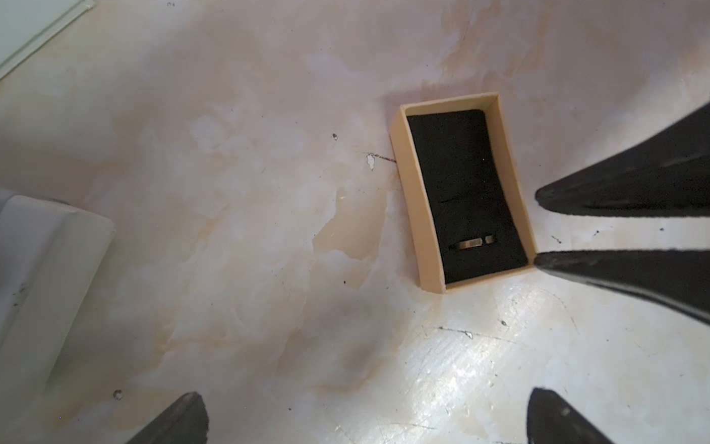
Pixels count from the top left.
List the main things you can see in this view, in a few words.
Open box, dark gripper fingers, white objects, marbled surface
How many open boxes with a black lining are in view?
There is one open box with a black lining.
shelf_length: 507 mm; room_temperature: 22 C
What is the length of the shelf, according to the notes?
507 mm
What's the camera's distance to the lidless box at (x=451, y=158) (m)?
0.157
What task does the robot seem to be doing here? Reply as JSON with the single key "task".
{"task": "reaching toward or releasing something on the marbled surface"}
